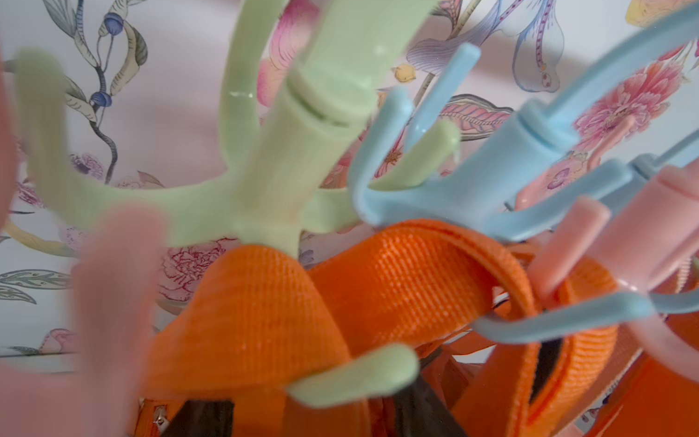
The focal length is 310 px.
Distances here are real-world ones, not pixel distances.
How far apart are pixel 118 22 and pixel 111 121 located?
7.6cm

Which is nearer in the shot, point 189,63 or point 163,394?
point 163,394

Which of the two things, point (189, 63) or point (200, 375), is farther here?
point (189, 63)

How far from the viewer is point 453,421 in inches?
2.92

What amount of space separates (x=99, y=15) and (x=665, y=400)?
0.40m

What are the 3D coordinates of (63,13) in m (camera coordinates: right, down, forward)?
(-0.186, -0.125, 0.176)

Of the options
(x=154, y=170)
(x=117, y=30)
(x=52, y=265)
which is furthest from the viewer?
(x=52, y=265)

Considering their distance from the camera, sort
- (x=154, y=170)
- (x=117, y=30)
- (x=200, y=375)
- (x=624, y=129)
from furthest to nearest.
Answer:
(x=624, y=129)
(x=154, y=170)
(x=117, y=30)
(x=200, y=375)

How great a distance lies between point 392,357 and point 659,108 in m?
0.53

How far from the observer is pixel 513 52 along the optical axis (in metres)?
0.31

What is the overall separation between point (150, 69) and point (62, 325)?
356 millimetres

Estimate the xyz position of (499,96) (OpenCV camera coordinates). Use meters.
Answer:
(0.154, -0.121, 0.341)

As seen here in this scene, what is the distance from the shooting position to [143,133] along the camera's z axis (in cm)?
24.7

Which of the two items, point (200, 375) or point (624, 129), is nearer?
point (200, 375)

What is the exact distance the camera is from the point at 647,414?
0.20 meters

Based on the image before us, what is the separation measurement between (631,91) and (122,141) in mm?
541

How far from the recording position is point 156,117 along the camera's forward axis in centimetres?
24.1

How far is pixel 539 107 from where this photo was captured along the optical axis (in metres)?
0.06

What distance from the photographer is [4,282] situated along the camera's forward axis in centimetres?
30.0

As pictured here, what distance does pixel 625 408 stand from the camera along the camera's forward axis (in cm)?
21.9

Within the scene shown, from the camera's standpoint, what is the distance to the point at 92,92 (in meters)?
0.21

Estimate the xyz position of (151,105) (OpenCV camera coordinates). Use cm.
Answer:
(-16.1, -8.6, 23.3)

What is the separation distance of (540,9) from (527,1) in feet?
0.06
